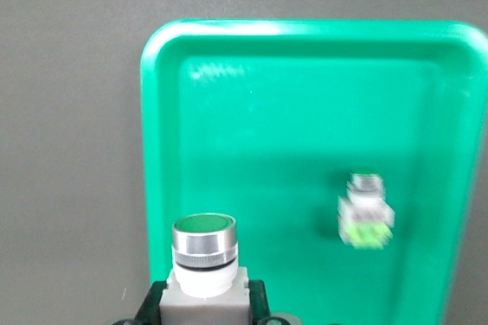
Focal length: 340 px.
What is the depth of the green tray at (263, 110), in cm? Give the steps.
Physical span ≈ 26.6 cm
Opposite edges: (144, 136), (468, 206)
Span in pixels = √((468 - 144)² + (206 - 136)²) = 331 px
Depth = focal length · physical span / span in pixels = 340 · 26.6 / 331 = 27.3 cm
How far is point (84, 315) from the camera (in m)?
0.363
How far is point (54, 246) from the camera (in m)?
0.343
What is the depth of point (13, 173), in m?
0.324
